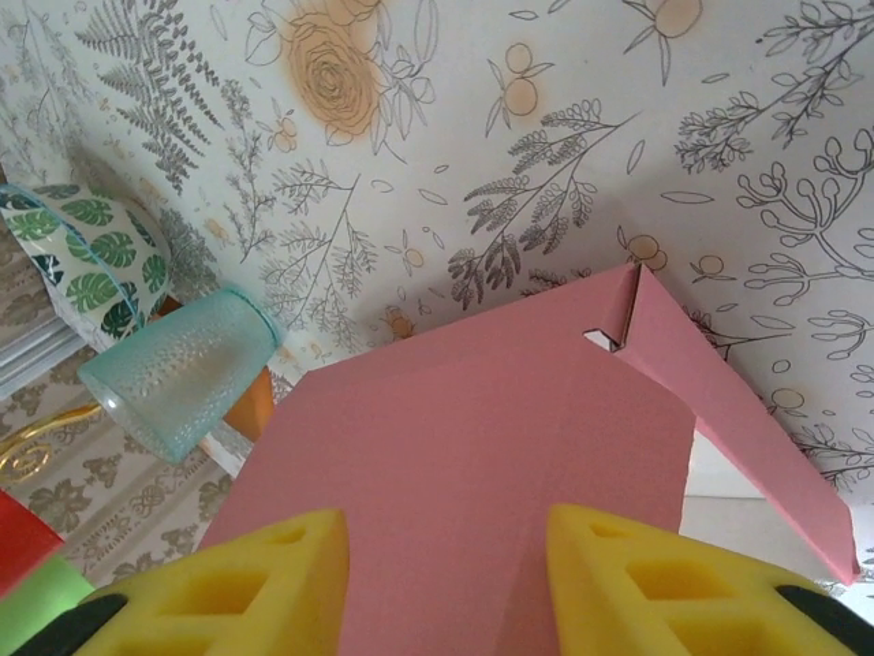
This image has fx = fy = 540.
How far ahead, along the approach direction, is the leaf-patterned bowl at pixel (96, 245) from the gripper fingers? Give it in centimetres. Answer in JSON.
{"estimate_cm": 22.5}
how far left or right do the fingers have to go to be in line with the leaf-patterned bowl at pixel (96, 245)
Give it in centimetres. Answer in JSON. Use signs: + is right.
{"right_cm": -19.6}
